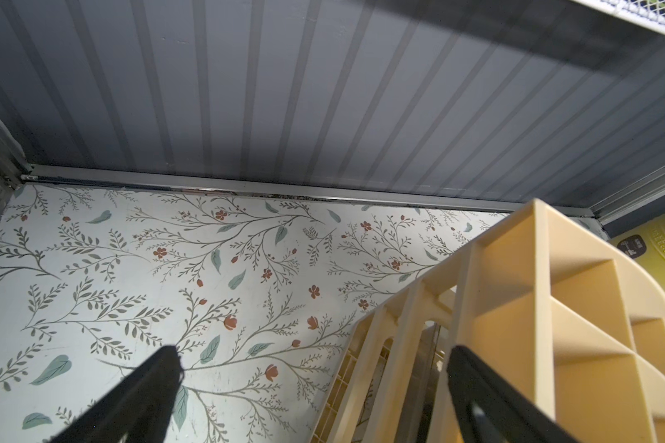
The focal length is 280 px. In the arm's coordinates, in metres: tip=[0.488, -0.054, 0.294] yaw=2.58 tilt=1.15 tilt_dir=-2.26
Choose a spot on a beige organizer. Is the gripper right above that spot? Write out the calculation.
Beige organizer: at (535, 285)
Where the gripper would land: (246, 410)
Error right in the picture ≈ 0.117 m
Error up in the picture ≈ 0.036 m
Picture right, in the arm's axes = (cos(yaw), sin(yaw)) = (cos(2.58), sin(2.58)) = (-0.846, 0.533)
Picture up, in the arm's axes = (-sin(yaw), cos(yaw)) = (-0.533, -0.846)
Move = error right · picture right + error up · picture up = 0.117 · (-0.846, 0.533) + 0.036 · (-0.533, -0.846) = (-0.118, 0.032) m
Goal = tip + move = (0.488, -0.054) + (-0.118, 0.032) = (0.370, -0.022) m
Distance to move = √((-0.118)² + 0.032²) = 0.122 m
Lined up (within 0.02 m)? 0.122 ≥ 0.02, so no
